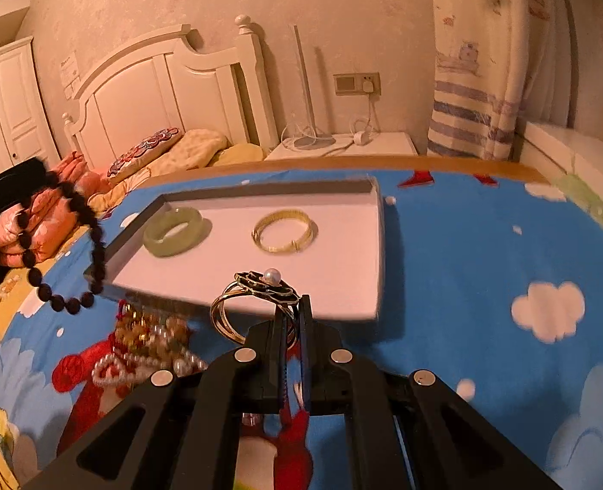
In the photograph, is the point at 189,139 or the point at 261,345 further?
the point at 189,139

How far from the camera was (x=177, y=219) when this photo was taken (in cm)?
31.2

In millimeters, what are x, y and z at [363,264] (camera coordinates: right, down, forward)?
(52, 16, 216)

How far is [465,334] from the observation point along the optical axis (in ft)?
0.485

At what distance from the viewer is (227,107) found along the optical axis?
3.230ft

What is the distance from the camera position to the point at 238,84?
3.023 ft

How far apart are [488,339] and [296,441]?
5.50 inches

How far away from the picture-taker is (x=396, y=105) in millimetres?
872

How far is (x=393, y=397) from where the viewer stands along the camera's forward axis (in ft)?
0.219

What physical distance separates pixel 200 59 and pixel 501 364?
124.1cm

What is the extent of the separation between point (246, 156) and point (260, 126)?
173 millimetres

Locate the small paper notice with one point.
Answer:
(68, 68)

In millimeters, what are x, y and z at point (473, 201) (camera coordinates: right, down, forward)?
(200, -49, 258)

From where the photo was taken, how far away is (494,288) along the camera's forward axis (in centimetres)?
16.9

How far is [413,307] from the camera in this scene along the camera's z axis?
17.5cm

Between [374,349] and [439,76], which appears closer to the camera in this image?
[374,349]

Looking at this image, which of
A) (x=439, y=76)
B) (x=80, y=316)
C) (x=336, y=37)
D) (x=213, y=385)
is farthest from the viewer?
(x=336, y=37)

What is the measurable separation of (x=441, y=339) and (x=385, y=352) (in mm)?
40

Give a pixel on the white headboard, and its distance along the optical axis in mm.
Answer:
(170, 97), 988 mm
